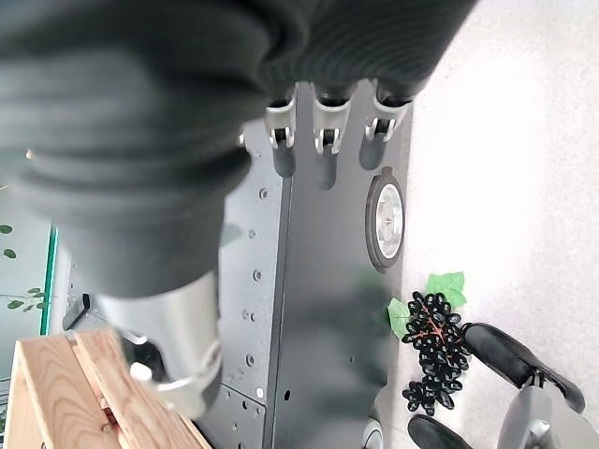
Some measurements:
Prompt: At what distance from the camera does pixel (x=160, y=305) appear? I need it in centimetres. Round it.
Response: 7 centimetres

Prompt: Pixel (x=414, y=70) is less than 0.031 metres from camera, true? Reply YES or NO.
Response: NO

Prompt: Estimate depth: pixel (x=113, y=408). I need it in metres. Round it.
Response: 0.33 metres

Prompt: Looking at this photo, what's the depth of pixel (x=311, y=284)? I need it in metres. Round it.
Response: 0.34 metres

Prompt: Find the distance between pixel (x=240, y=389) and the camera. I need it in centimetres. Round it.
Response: 31 centimetres

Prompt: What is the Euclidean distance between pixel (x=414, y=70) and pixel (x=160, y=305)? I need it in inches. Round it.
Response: 3 inches

